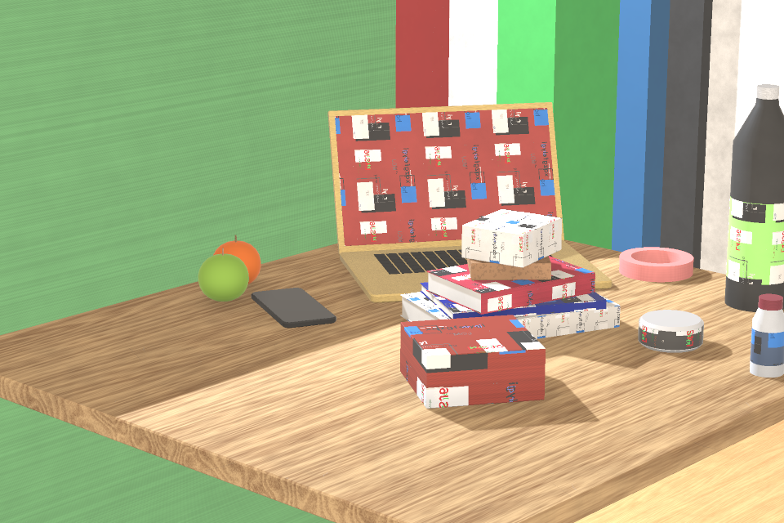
Guess how far the point at x=536, y=343 is from the lens.
=> 2.27 metres
what is distance between the box at x=511, y=238 and the bottle at x=757, y=206
=> 0.36 metres
Along the viewing direction, how far away is the box at x=511, y=238?
=> 2.49 metres
distance from the book at x=509, y=291 to the point at x=536, y=343?
=> 0.22 metres
Say the depth of the bottle at x=757, y=206.
=> 2.59 metres
the depth at the point at x=464, y=317?
=> 2.48 metres
